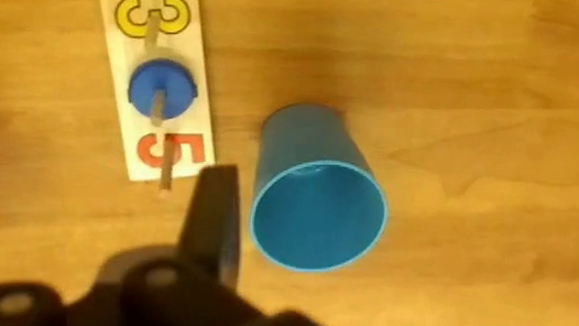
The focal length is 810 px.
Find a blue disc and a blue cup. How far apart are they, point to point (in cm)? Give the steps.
Blue disc: at (160, 74), depth ≈ 46.4 cm
Blue cup: at (320, 203), depth ≈ 49.8 cm
Gap across the image ≈ 12.1 cm
Depth gap = 49.8 − 46.4 = 3.4 cm
Distance = √(gap across the image² + depth gap²) = √(12.1² + 3.4²) = 12.6 cm
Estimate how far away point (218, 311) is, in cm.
10.4
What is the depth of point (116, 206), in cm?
52.9
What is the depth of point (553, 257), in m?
0.59
